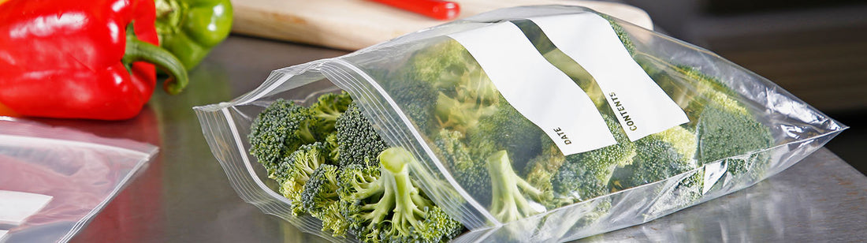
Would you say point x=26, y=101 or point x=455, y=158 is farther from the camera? point x=26, y=101
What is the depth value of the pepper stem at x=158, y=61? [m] about 0.805m
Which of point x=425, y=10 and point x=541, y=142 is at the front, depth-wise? point x=541, y=142
